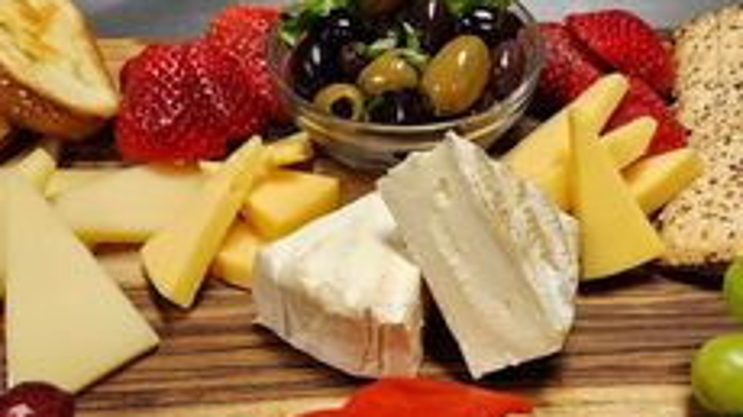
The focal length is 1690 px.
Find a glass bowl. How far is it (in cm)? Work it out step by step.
Pixel: (405, 134)
Opposite edges: (298, 127), (534, 95)
Apparent span = √((534 - 298)² + (127 - 95)²) = 238 px
Physical span ≈ 8.3 cm
Distance = focal length × physical span / apparent span = 1690 × 8.3 / 238 = 58.9 cm
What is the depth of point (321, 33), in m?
0.60
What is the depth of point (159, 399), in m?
0.54
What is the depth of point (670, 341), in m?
0.56
